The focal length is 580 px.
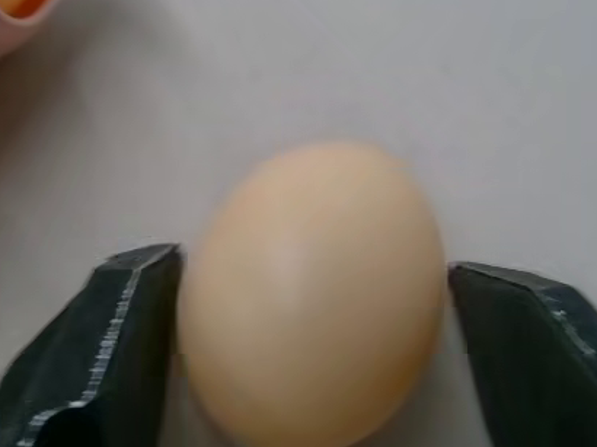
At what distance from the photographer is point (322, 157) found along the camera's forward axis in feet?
0.304

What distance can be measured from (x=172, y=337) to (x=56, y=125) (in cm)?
5.4

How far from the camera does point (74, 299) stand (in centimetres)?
7.5

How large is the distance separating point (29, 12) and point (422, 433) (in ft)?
0.332

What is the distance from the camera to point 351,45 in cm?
13.5

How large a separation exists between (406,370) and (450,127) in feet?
0.212

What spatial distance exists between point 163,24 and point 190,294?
0.242ft

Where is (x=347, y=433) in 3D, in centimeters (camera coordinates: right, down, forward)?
(0.7, 2.9, 8.0)

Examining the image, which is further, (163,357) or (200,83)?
(200,83)

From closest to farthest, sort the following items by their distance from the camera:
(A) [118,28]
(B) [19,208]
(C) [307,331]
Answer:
(C) [307,331] < (B) [19,208] < (A) [118,28]

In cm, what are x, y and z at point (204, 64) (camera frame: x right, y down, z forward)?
(-2.1, -3.5, 12.7)

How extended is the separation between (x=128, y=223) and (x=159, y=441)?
0.132ft

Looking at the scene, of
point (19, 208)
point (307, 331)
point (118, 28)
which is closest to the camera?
point (307, 331)

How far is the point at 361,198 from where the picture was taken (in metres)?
0.086

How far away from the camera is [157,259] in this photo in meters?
0.090

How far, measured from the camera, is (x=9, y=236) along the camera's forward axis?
4.03 inches

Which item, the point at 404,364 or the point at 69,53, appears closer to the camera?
the point at 404,364

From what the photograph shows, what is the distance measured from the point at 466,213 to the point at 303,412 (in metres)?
0.059

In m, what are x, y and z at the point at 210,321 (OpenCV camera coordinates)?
(-0.012, 0.014, 0.079)

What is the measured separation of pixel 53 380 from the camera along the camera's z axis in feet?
0.197

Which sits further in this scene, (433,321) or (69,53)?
(69,53)

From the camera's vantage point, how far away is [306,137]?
122 millimetres

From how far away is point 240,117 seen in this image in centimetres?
12.2
